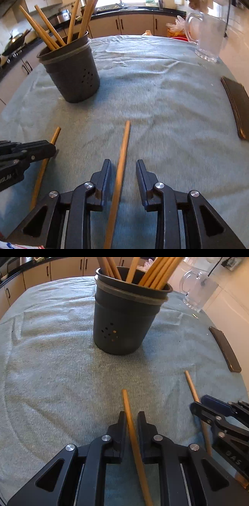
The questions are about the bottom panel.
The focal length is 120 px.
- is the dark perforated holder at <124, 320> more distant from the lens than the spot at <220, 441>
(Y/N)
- Y
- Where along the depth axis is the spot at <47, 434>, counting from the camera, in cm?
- 10.2 cm
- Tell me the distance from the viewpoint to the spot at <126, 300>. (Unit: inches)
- 3.3 in
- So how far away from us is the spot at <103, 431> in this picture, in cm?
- 11.8 cm
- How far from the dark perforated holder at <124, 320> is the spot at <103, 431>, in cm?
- 11.7 cm
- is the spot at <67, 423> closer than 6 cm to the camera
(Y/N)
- N
